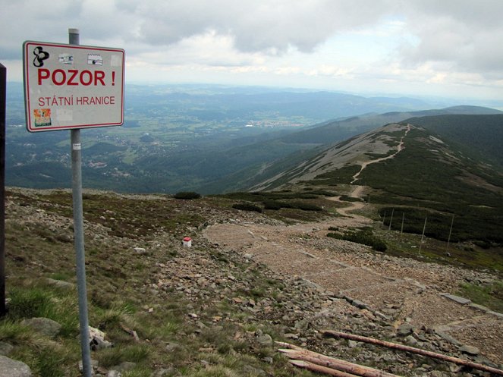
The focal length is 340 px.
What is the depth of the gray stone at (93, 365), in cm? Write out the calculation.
Edge pixels: (78, 365), (97, 365)
True span ~ 32.5 cm
Span in pixels = 97 - 78 = 19 px
Distance from the camera = focal length * true span / span in pixels = 340 * 32.5 / 19 = 581.6 cm
